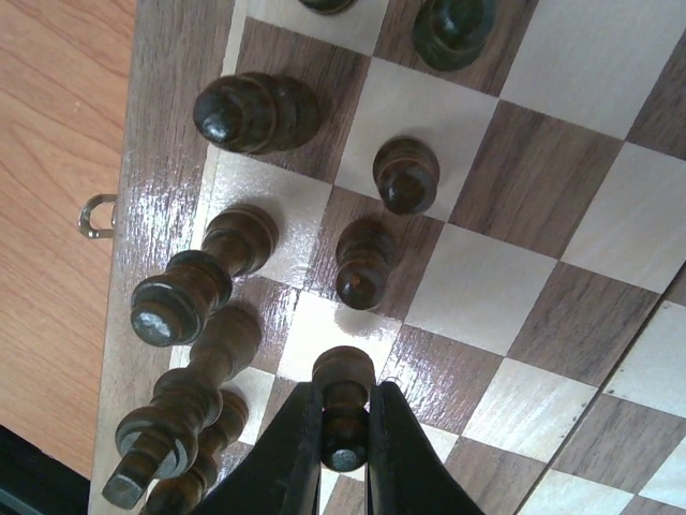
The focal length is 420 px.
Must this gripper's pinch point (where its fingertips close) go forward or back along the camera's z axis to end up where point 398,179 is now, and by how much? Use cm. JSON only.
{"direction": "back", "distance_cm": 1.9}

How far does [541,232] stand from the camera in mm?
103

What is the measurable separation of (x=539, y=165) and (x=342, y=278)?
54mm

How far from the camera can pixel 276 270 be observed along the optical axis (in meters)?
0.115

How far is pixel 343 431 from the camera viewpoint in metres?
0.083

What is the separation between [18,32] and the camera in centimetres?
12.3

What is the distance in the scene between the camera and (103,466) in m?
0.150

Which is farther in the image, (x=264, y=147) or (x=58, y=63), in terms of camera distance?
(x=58, y=63)

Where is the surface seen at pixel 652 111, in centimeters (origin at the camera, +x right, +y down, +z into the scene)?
(6.7, -3.2, 9.0)

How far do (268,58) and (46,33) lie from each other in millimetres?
78

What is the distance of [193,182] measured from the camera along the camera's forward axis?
10.9 centimetres

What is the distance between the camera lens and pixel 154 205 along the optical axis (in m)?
0.112

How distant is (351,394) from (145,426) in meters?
0.042

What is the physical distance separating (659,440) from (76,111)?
201 mm

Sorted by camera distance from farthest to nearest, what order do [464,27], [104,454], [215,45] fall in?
[104,454] → [215,45] → [464,27]

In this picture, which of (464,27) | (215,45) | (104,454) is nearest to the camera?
(464,27)

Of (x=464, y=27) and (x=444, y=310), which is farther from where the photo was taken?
(x=444, y=310)

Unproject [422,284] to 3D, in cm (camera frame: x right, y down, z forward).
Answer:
(2.1, 0.7, 11.1)

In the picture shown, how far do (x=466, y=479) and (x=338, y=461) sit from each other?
0.235ft

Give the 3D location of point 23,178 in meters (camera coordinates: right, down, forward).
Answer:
(-0.108, -0.026, 0.140)

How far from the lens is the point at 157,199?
112 millimetres

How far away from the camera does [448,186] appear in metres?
0.101

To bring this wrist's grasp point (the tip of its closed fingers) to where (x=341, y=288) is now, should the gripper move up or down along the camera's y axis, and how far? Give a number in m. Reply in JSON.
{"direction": "up", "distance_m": 0.027}

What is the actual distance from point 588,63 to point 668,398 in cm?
9.2

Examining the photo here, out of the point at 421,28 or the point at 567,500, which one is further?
the point at 567,500

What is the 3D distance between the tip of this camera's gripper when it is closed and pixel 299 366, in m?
0.033

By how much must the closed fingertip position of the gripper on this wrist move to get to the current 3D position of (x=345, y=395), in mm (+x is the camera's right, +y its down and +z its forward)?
(-1, -4, -4)
